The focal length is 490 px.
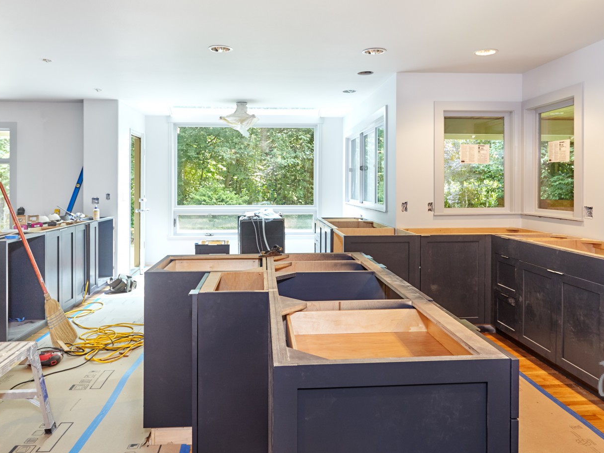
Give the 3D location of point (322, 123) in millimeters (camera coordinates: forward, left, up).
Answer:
(7742, -330, 1665)

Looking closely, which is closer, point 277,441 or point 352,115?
point 277,441

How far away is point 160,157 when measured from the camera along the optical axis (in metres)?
7.61

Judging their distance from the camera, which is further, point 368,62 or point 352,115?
point 352,115

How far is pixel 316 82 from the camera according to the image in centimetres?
522

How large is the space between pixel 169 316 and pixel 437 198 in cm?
311

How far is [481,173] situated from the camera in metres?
4.79

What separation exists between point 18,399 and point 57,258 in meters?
2.09

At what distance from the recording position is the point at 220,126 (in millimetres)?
7631

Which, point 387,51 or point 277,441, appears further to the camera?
point 387,51

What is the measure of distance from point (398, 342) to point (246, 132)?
5.77 metres

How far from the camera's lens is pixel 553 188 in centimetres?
434

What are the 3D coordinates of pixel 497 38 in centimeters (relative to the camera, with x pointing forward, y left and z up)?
(357, -145, 140)

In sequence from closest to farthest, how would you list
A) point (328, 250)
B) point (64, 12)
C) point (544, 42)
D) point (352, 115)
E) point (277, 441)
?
point (277, 441) < point (64, 12) < point (544, 42) < point (328, 250) < point (352, 115)

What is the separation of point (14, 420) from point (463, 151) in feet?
13.8

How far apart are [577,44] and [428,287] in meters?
2.27

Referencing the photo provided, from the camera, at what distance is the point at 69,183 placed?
6632mm

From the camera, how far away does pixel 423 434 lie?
3.57 feet

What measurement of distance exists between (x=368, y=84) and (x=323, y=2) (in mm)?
2553

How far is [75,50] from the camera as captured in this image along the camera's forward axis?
3.92 metres

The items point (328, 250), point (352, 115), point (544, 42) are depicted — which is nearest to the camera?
point (544, 42)

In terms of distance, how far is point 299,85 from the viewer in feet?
17.6

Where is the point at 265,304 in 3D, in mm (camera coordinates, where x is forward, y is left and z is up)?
(2051, 152, -323)
